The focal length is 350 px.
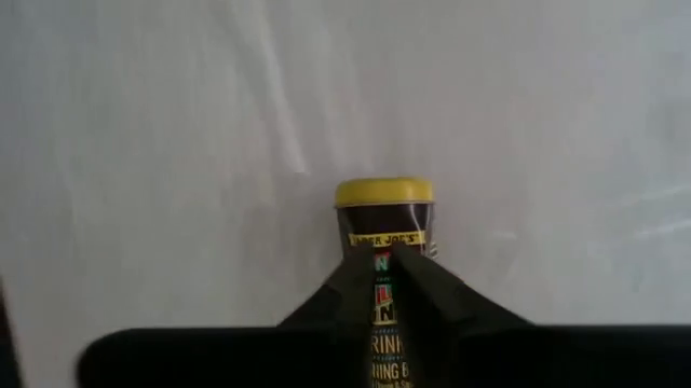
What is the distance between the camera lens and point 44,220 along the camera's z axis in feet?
0.659

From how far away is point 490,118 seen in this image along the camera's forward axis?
19.9 centimetres

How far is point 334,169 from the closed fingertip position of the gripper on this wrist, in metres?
0.099

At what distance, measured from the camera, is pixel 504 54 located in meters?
0.199

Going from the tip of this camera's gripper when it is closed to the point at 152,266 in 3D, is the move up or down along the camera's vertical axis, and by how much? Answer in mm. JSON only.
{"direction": "down", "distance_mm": 23}

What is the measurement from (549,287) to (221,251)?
189 millimetres

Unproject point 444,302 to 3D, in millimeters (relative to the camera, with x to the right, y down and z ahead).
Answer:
(18, 21, 67)

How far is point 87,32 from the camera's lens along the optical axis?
20.1 centimetres

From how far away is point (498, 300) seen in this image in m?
0.200

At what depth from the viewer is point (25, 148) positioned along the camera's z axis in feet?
0.659

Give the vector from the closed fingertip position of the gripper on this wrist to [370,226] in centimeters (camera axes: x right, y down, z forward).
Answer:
(-0.3, -0.6, 2.4)

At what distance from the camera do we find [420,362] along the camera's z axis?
0.076 meters

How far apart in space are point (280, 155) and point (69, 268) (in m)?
0.139

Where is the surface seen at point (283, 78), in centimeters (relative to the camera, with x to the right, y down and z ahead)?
(-3.8, -6.7, 20.0)

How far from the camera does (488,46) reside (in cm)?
19.9

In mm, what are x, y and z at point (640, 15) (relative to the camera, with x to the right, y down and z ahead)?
(165, -102, 198)

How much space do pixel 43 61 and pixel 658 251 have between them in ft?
1.217

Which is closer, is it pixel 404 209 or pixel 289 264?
pixel 404 209

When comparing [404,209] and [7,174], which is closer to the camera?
[404,209]

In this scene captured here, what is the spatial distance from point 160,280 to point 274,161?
9.6 cm

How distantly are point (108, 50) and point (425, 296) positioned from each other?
228mm

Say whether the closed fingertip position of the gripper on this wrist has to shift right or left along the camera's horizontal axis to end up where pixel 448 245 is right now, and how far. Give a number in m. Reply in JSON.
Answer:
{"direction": "right", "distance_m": 0.045}

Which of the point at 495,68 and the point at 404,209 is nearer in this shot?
the point at 404,209

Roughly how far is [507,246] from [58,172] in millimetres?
262

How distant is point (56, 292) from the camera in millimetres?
201
